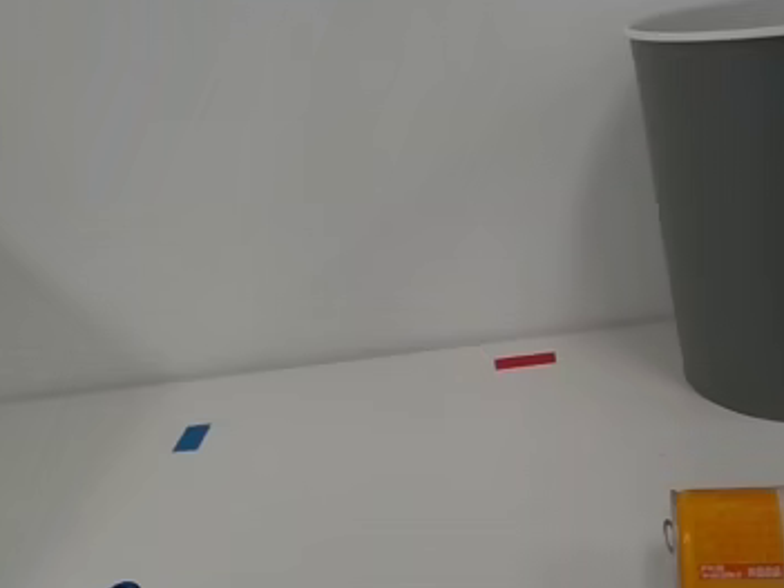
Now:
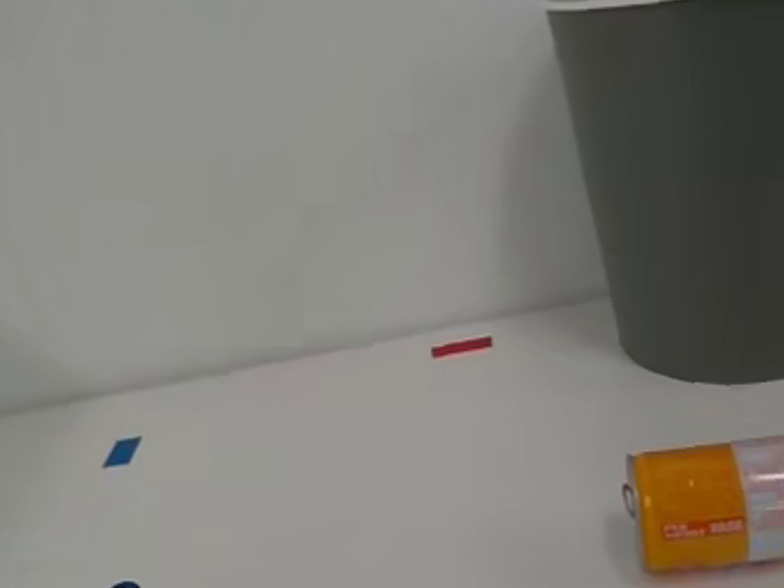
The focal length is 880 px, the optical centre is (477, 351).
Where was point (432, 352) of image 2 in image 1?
[495, 363]
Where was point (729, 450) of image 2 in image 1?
[774, 495]
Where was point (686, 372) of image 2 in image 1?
[745, 406]
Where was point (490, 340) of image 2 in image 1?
[553, 356]
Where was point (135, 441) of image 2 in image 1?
[204, 428]
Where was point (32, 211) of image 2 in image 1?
[126, 201]
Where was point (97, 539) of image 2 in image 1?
[160, 521]
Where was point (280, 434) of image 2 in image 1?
[341, 434]
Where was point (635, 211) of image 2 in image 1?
[704, 242]
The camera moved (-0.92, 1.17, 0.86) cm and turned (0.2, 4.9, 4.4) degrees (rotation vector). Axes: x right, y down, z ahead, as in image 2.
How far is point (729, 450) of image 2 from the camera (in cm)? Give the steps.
Same point in image 1: (774, 495)
Lens distortion: small
Without the rotation = (774, 495) rotated by (-0.2, -4.9, -4.4) degrees = (702, 475)
Parallax in x = 702 - 729 = -27 px
Pixels from centre = 702 - 477 = 225 px
Depth = (focal length * move right - pixels from centre * move ahead) / parallax = (880 * (-0.92) - 225 * 0.86) / (-27) = (-809.6 - 193.5) / (-27) = -1003.1 / (-27) = 37.2 cm
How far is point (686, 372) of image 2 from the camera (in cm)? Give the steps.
Same point in image 1: (745, 406)
Lens distortion: small
Without the rotation = (745, 406) rotated by (-0.2, -4.9, -4.4) degrees = (668, 390)
Parallax in x = 668 - 686 = -18 px
Pixels from centre = 668 - 477 = 191 px
Depth = (focal length * move right - pixels from centre * move ahead) / parallax = (880 * (-0.92) - 191 * 0.86) / (-18) = (-809.6 - 164.26) / (-18) = -973.86 / (-18) = 54.1 cm
